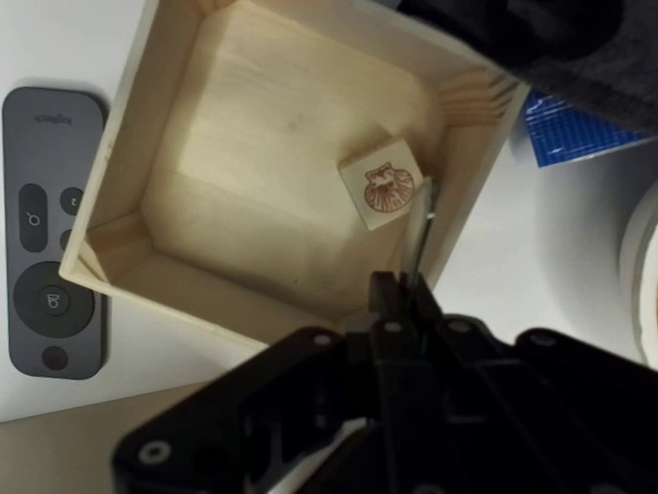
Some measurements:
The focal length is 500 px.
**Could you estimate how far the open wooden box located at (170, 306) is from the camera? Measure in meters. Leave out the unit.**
0.197

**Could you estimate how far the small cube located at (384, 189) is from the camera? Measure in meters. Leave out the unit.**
0.209

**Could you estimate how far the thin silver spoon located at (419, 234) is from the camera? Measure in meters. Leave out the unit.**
0.157

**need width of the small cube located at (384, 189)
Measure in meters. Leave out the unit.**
0.030

